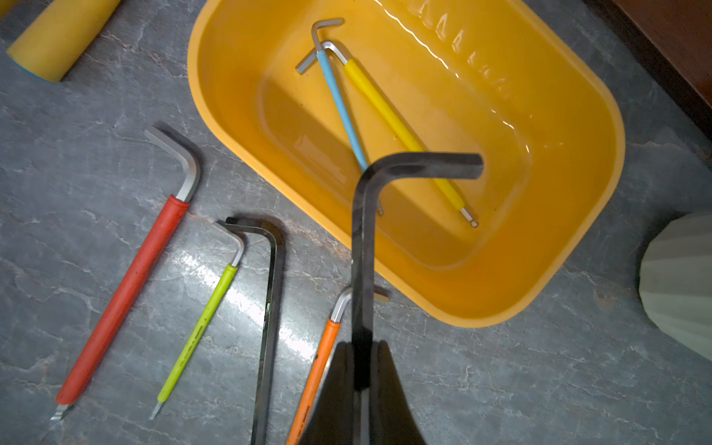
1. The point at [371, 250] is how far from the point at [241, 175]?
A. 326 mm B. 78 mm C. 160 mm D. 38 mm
C
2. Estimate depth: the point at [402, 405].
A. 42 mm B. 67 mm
B
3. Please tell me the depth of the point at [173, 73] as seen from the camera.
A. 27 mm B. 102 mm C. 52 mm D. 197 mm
D
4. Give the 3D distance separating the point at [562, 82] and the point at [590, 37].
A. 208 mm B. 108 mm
B
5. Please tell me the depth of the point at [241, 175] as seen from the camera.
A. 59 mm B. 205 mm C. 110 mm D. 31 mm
B
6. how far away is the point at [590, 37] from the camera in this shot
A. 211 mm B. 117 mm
A
